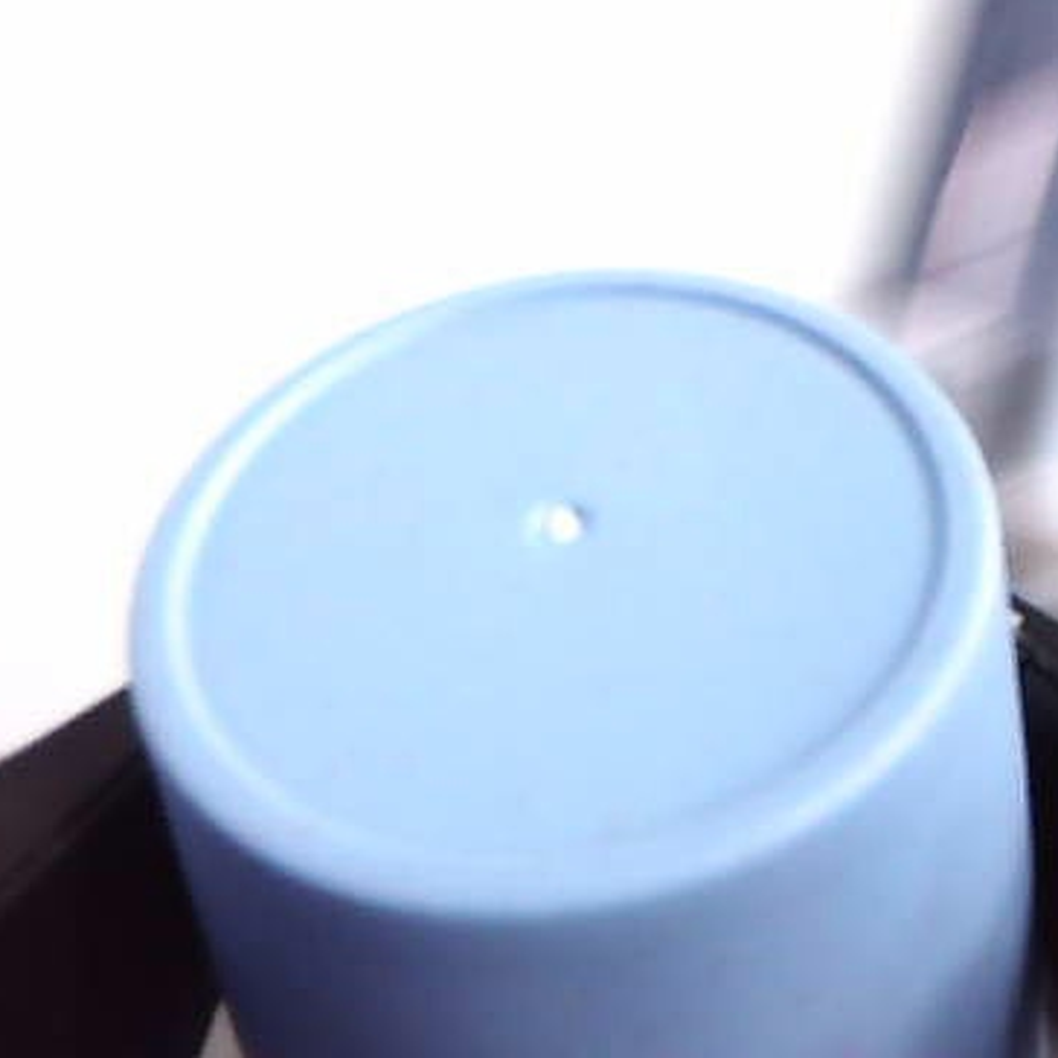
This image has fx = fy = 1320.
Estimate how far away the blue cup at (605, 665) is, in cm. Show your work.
True span ≈ 5.7 cm
Opposite edges: (132, 665), (1012, 665)
Span in the image = 1012 - 132 = 880 px
Distance from the camera = focal length × true span / span in the image = 1320 × 5.7 / 880 = 8.6 cm
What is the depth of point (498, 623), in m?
0.08
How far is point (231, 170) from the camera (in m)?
0.81
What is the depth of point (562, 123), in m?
1.00
